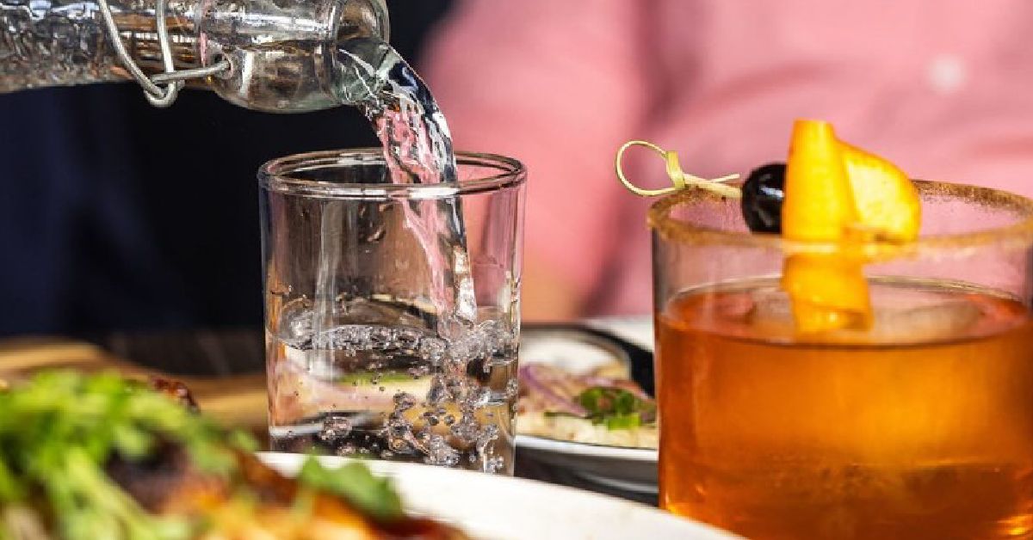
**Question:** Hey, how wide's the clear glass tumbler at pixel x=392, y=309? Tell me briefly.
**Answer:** The clear glass tumbler at pixel x=392, y=309 is roughly 76 mm across.

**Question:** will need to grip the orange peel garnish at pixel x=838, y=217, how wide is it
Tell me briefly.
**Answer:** To fit around the orange peel garnish at pixel x=838, y=217, the fingers should spread 35 mm.

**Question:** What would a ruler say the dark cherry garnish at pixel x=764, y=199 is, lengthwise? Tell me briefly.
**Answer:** In real life, the dark cherry garnish at pixel x=764, y=199 is about 18 mm long.

